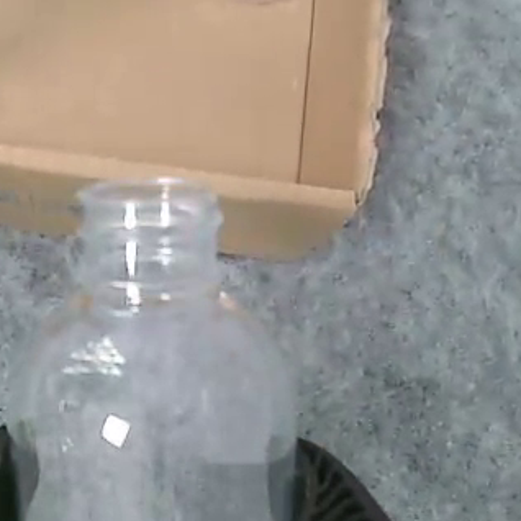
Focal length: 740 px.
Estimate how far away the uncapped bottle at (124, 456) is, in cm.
12.3
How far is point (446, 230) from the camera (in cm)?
22.9
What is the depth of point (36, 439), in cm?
11.9
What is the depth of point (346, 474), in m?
0.12
